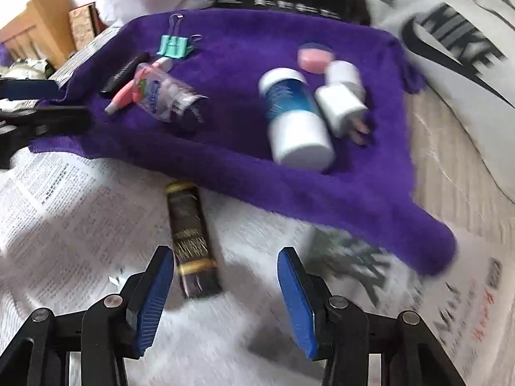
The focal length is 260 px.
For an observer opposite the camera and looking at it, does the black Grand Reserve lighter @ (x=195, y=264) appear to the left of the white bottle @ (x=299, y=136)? no
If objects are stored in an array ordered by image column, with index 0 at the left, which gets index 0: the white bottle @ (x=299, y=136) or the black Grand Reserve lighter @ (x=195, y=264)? the black Grand Reserve lighter
